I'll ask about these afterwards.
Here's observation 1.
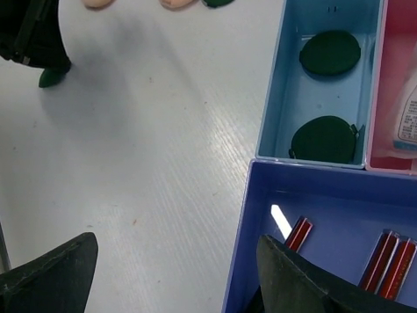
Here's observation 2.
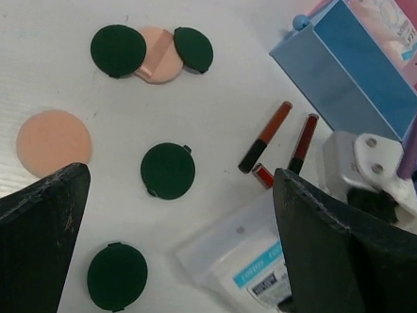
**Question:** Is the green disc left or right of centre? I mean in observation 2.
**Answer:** left

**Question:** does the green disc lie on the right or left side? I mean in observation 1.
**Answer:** right

